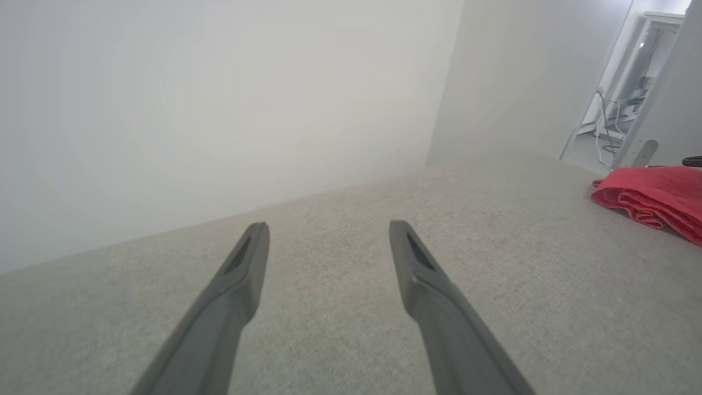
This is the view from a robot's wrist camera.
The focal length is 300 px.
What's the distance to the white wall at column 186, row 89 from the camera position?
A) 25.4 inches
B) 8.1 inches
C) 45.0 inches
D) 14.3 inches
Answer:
D
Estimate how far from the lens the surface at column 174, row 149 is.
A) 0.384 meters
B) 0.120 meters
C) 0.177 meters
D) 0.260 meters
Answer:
A
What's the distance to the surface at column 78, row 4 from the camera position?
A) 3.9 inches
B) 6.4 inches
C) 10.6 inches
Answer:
C
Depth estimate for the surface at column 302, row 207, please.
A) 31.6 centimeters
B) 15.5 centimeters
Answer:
A
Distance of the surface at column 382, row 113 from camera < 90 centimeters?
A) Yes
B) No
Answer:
A
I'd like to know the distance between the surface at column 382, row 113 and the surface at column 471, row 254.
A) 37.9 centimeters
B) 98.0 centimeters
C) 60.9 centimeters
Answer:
A
